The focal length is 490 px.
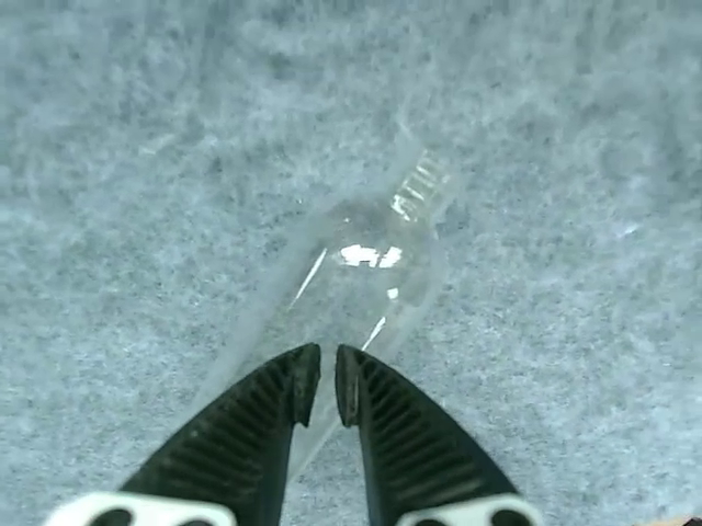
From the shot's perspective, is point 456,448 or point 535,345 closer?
point 456,448

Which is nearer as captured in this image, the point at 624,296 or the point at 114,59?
the point at 114,59

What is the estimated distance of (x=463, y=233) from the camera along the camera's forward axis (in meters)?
0.131

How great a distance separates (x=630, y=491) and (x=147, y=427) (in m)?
0.186

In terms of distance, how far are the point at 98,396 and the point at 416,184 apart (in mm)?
110

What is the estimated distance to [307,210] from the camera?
123mm

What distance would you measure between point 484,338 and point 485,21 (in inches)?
3.45

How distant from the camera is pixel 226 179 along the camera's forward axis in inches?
4.59

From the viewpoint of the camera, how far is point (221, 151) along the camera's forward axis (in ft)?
0.372

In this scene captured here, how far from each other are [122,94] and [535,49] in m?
0.090

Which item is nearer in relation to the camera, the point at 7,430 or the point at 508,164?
the point at 508,164

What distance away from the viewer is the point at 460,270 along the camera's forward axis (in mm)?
137

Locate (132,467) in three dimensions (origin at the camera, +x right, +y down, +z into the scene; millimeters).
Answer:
(-76, 67, 162)

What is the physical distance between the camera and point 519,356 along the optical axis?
156 mm

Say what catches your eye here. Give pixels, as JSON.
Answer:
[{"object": "clear plastic bottle", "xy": [369, 270]}]

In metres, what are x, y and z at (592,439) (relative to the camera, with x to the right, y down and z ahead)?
(0.084, 0.065, 0.181)

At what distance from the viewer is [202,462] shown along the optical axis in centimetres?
8.4

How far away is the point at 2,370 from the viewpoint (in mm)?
137
